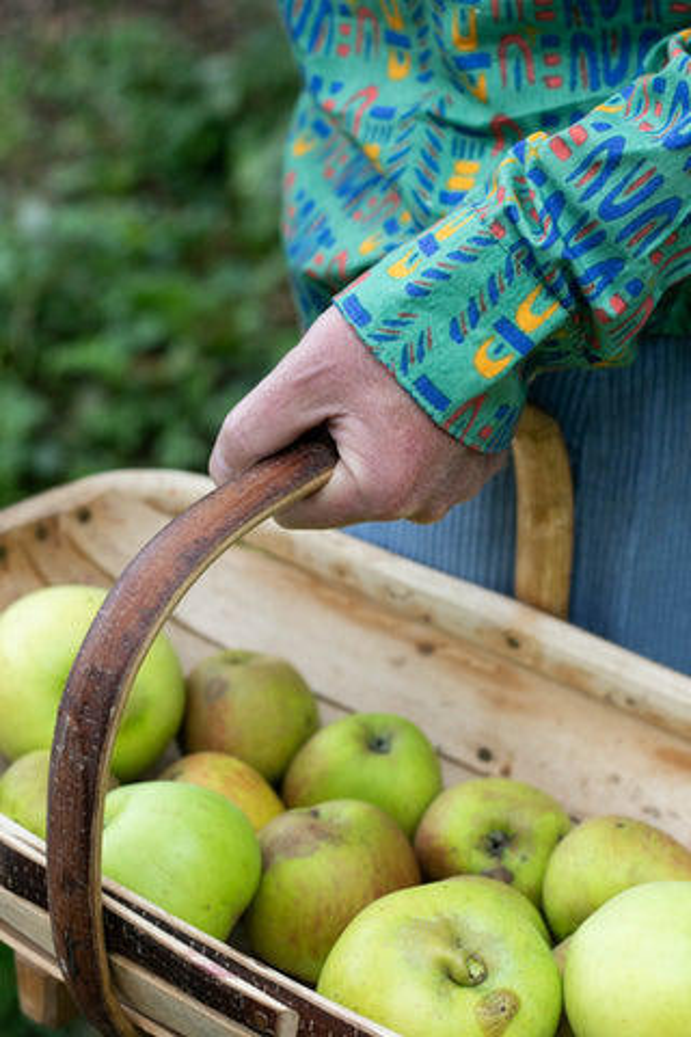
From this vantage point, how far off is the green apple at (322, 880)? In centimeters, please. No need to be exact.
70 centimeters or so.
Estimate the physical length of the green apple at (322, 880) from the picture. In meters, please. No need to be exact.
0.07 meters.
